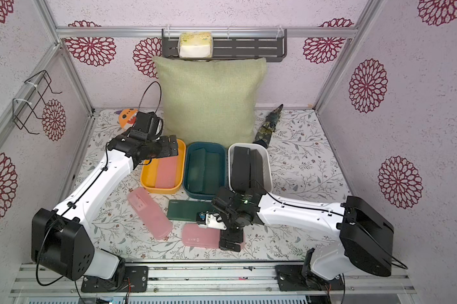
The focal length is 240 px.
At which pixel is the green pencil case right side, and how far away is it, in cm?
(196, 156), 102.4 cm
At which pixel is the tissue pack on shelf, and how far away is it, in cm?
(192, 44), 92.1 cm
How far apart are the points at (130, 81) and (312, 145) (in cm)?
90.4
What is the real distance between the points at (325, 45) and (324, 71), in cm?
14.1
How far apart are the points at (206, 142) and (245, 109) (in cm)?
22.3
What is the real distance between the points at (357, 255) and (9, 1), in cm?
110.6
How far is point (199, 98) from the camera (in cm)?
90.9
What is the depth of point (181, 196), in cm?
94.0
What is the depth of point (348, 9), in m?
0.912
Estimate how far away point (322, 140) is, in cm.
112.3
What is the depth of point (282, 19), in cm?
93.6
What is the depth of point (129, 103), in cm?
125.8
